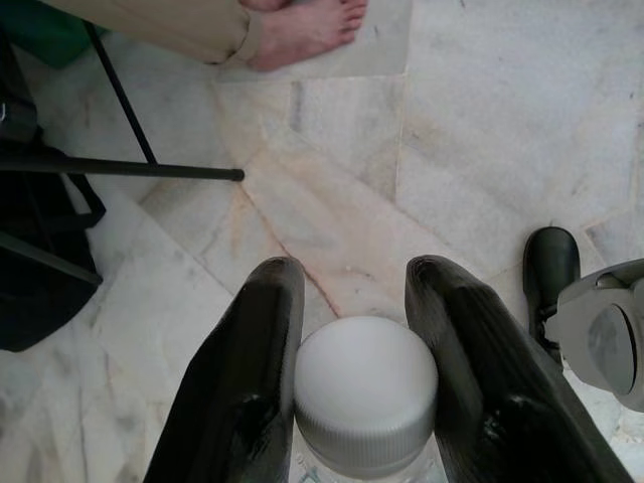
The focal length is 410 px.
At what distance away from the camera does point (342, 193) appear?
0.70 meters

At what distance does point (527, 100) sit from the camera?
2.014 ft

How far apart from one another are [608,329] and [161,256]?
772mm

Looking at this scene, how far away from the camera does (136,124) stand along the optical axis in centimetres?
70.0

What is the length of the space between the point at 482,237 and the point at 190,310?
0.55 meters

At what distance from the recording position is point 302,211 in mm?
725

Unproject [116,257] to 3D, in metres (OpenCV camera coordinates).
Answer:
(-0.451, 0.044, 0.880)

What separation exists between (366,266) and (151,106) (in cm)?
59.3

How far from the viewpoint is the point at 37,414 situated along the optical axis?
3.019 ft

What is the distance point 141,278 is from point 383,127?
1.894 ft

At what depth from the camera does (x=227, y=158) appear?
80.2 cm

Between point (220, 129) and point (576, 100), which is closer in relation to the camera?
point (576, 100)

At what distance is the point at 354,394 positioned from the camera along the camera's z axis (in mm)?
69

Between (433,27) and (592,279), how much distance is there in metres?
0.52

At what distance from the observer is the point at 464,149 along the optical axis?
0.64 metres

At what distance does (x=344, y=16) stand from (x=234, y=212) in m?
0.40

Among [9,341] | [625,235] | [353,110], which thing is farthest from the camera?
[9,341]

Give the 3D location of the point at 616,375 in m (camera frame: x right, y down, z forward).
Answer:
(0.192, 0.091, 0.265)

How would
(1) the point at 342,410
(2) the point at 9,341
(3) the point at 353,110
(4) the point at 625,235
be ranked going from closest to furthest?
(1) the point at 342,410 < (4) the point at 625,235 < (3) the point at 353,110 < (2) the point at 9,341

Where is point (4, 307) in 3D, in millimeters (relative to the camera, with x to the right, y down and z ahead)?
(-619, 137, 784)

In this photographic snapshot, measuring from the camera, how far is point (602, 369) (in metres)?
0.28

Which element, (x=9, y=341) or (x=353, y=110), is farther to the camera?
(x=9, y=341)

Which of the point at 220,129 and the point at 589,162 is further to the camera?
the point at 220,129
